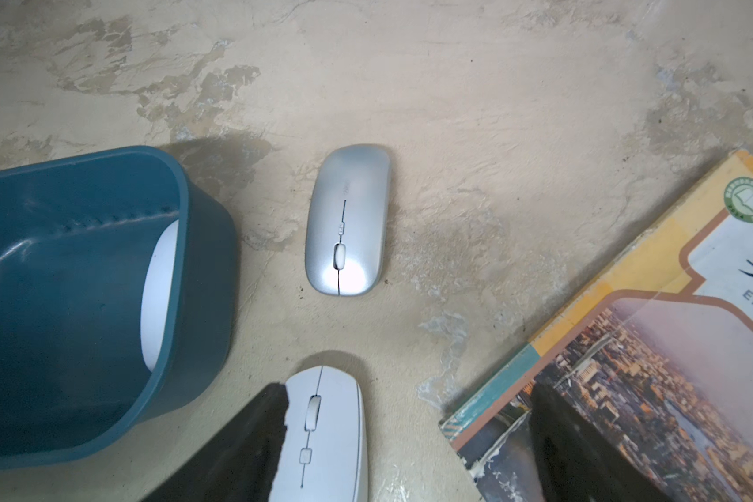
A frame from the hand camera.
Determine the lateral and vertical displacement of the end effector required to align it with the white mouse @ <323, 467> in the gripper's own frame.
left 4.7 cm, down 9.0 cm
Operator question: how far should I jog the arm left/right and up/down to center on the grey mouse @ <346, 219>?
left 4.4 cm, up 0.4 cm
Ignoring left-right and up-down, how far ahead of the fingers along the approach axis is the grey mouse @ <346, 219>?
12.7 cm
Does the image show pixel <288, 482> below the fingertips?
yes
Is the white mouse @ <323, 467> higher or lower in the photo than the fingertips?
lower
